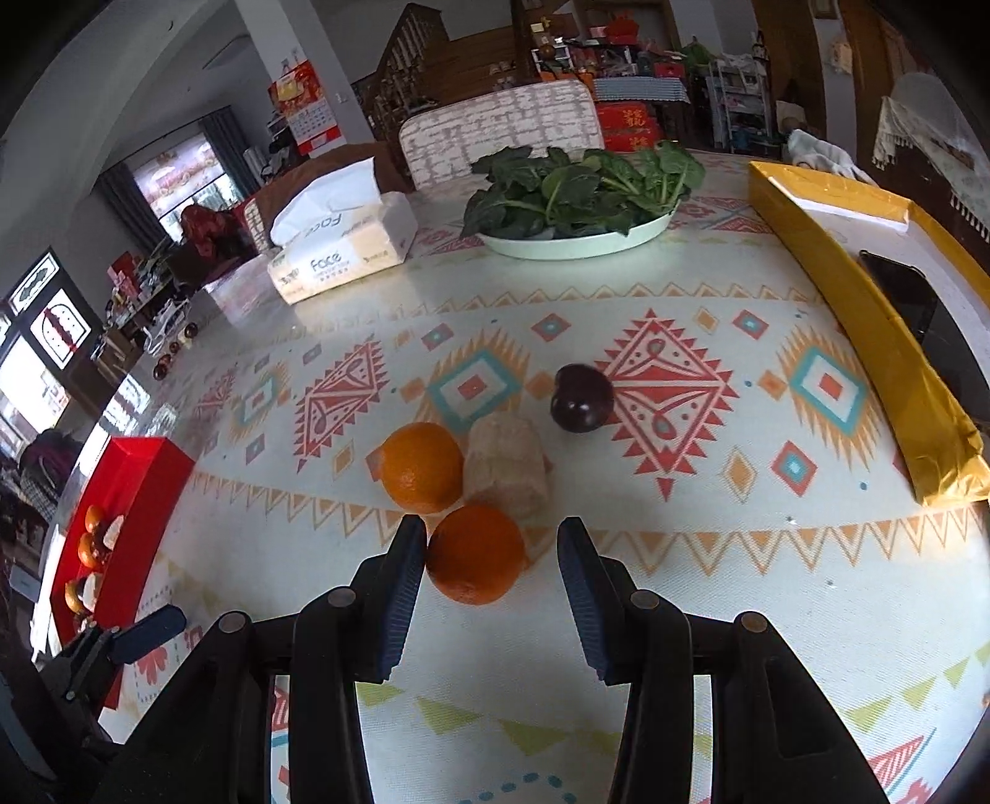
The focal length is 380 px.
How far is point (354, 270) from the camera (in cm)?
31.6
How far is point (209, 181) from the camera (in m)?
3.79
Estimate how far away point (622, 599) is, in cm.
7.6
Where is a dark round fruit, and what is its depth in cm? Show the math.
Pixel: (582, 400)
Edge pixels: (577, 432), (588, 366)
Apparent size = √((588 - 577)² + (432 - 366)²) = 67 px
True size ≈ 2.7 cm
Distance = focal length · true size / apparent size = 380 · 2.7 / 67 = 15.3 cm
